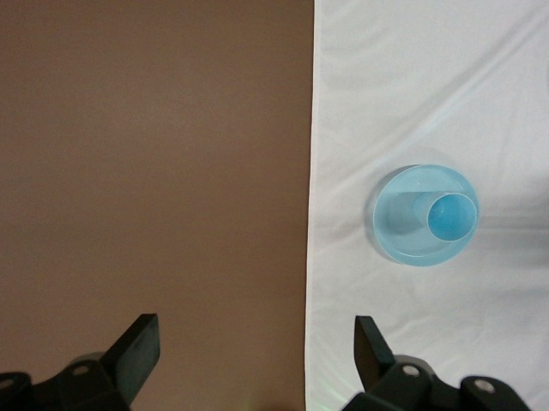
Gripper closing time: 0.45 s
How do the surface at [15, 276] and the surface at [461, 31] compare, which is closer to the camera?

The surface at [461, 31]

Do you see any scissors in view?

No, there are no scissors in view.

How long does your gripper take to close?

My gripper takes 0.45 s to close.

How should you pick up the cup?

Grip it gently by its sides and lift it straight up so that it doesn't tip or drag what's beneath it.

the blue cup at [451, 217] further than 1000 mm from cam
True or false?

False

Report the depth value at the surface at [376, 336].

129 mm

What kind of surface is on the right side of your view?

It is a surface covered with a white, slightly wrinkled cloth.

